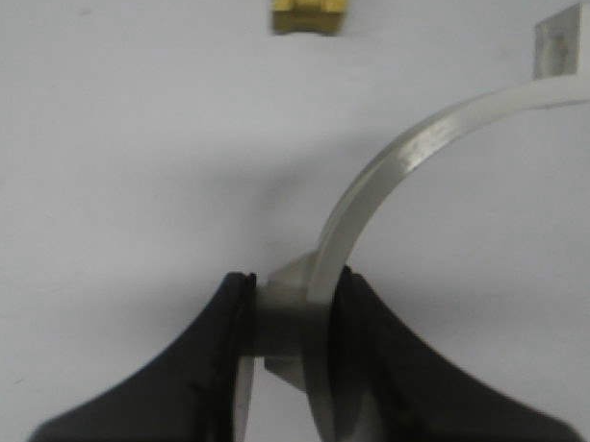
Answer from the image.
Between the point at x=513, y=103 and the point at x=202, y=176, the object deeper in the scene is the point at x=202, y=176.
The distance between the camera and the point at x=325, y=121 comes out to 24.1cm.
The camera sees the point at x=531, y=357 at a depth of 25.2cm.
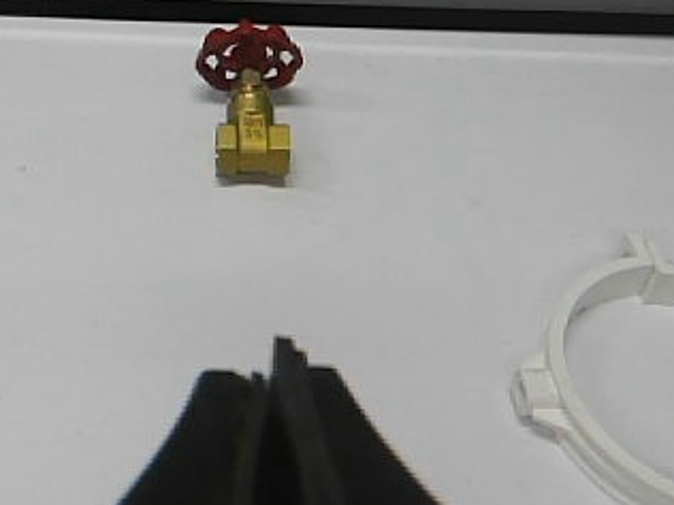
Between the point at x=47, y=131 and the point at x=11, y=465, the object deeper in the scene is the point at x=47, y=131.
The distance between the camera and the point at x=591, y=261 comes out to 48.4cm.
The camera sees the point at x=365, y=359 at a depth of 43.1cm.
